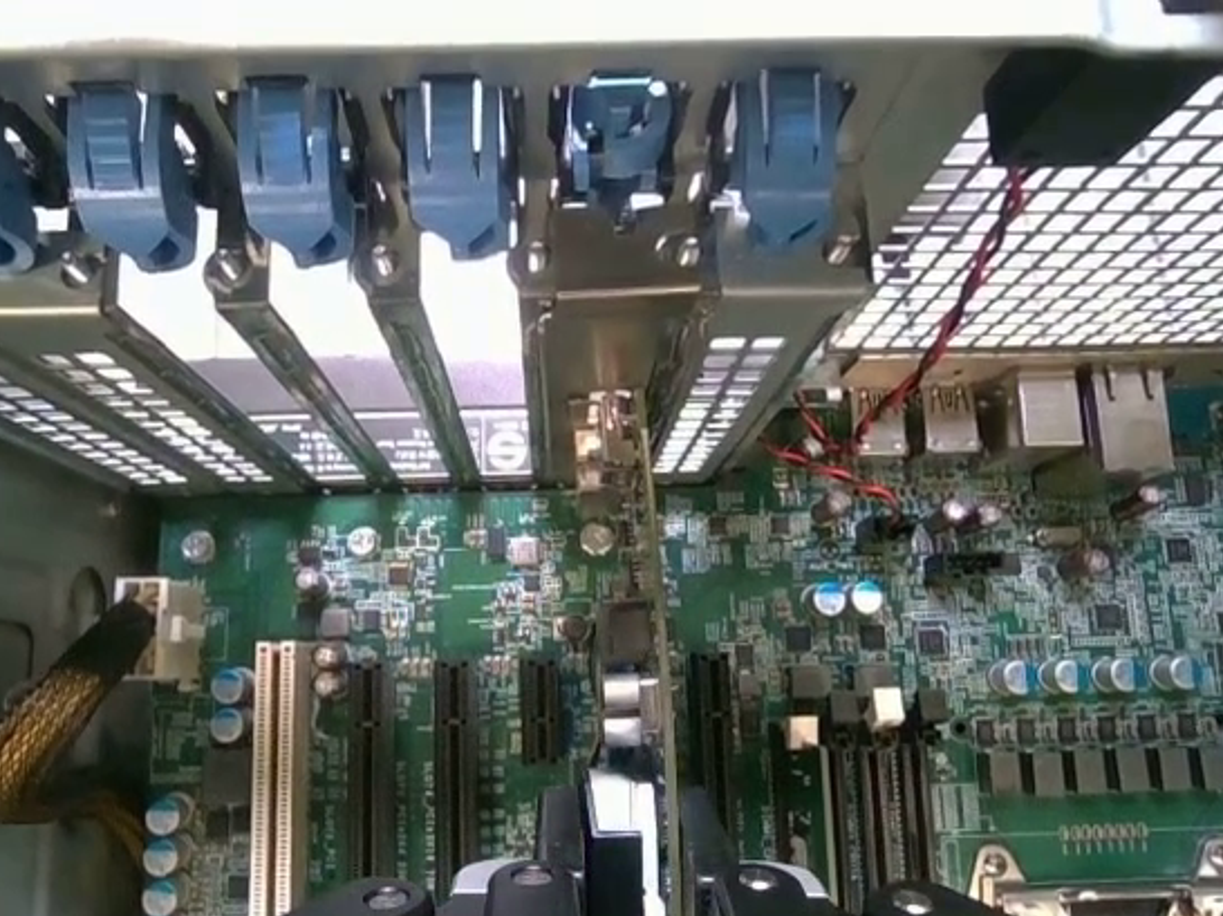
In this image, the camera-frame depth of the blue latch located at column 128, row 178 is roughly 0.104 metres.
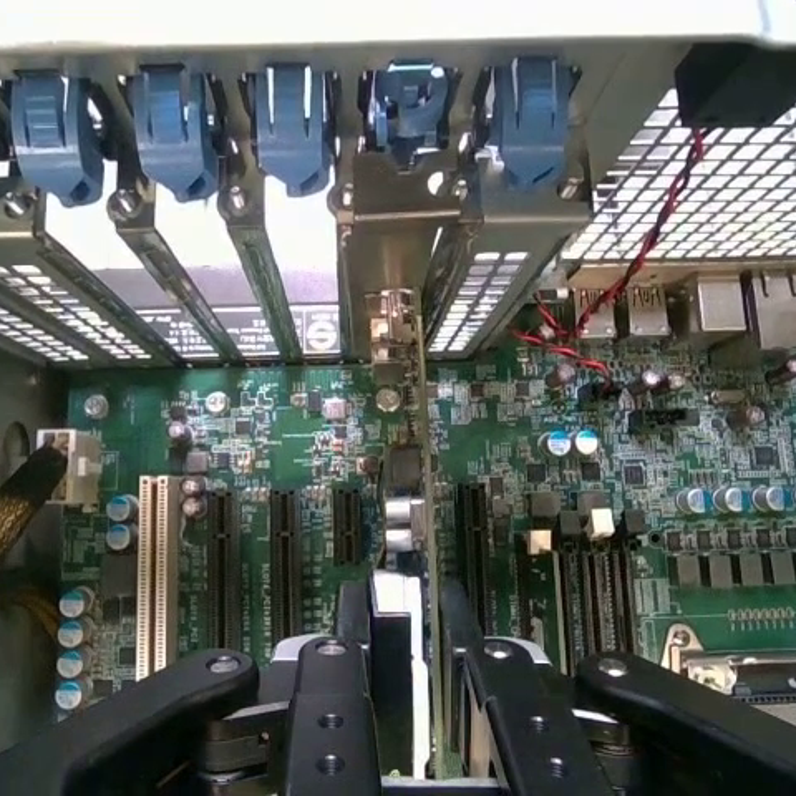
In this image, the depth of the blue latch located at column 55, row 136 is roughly 0.106 metres.
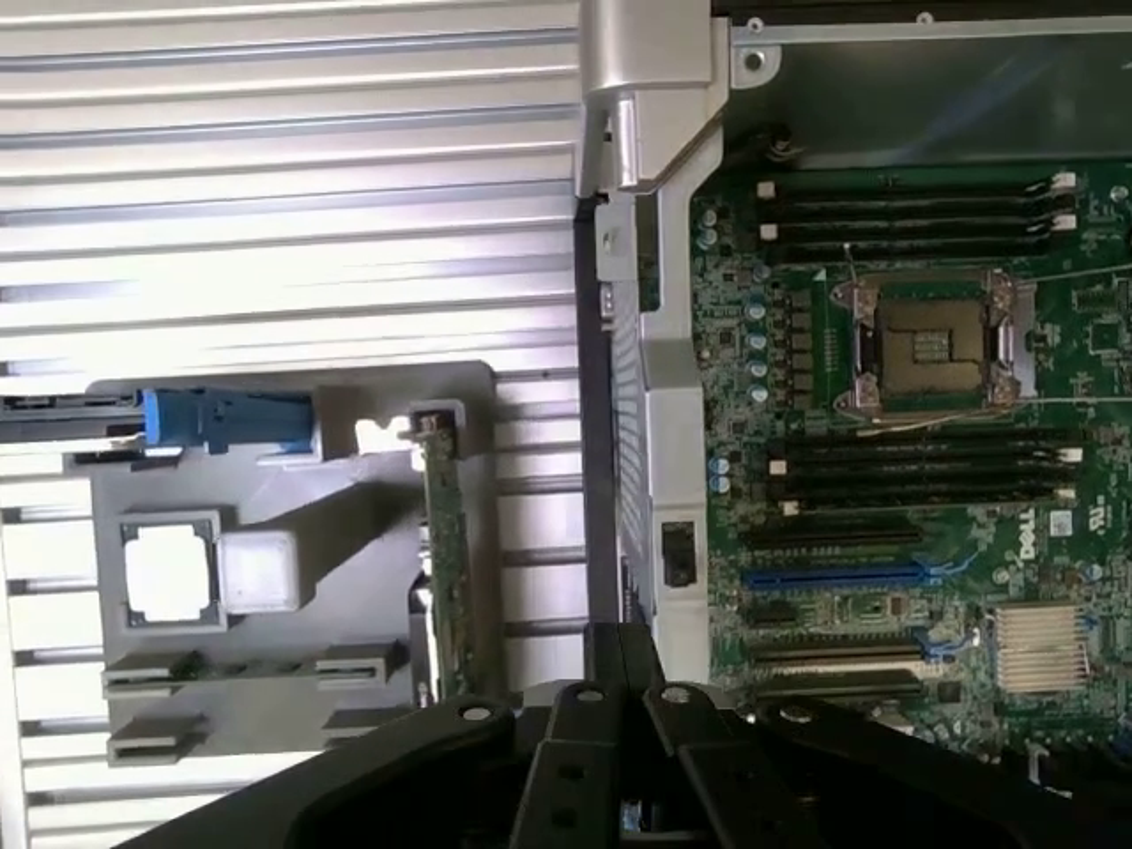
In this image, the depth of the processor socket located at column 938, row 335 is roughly 0.352 metres.
